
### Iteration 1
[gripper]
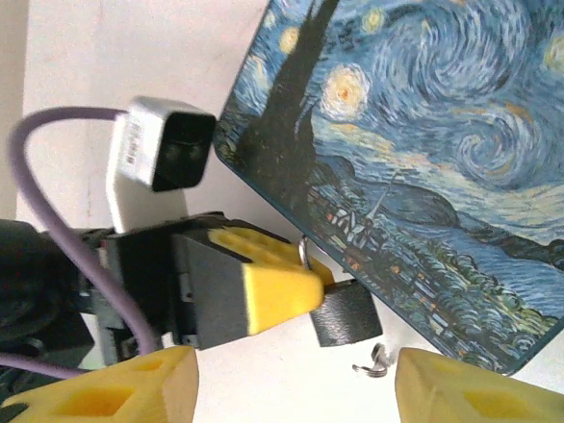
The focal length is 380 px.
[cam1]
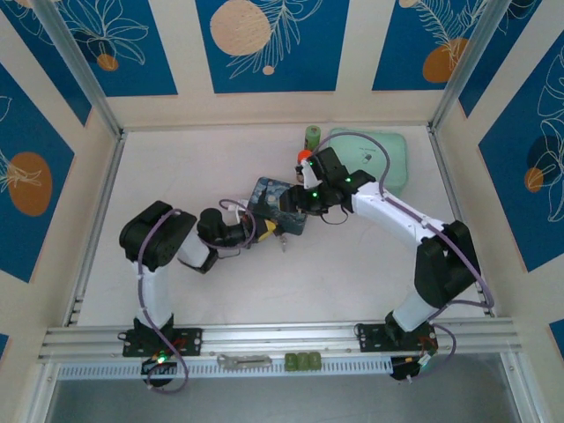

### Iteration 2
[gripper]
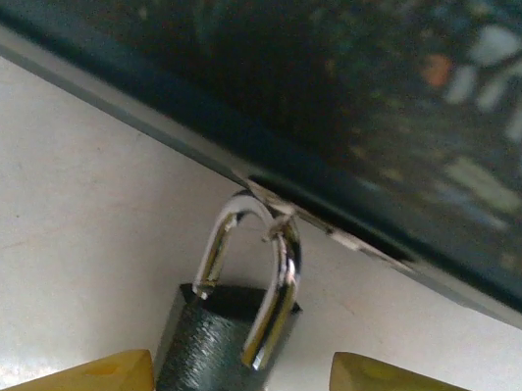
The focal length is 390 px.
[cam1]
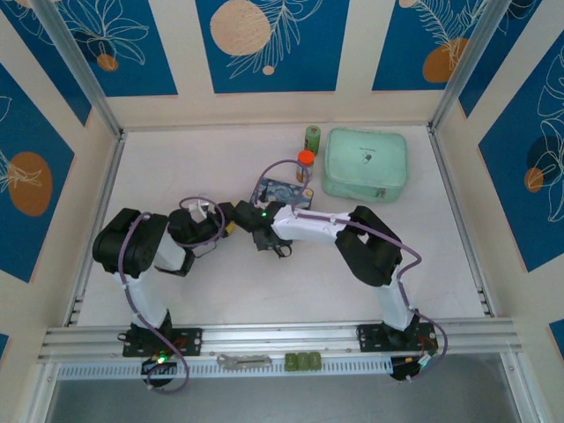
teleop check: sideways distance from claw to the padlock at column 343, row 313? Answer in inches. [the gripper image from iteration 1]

right by 0.9

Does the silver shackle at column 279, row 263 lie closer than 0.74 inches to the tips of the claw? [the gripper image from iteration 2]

no

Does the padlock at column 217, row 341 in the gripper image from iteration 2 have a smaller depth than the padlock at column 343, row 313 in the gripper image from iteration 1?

yes

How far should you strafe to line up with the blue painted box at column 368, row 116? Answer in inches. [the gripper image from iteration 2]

right by 0.4

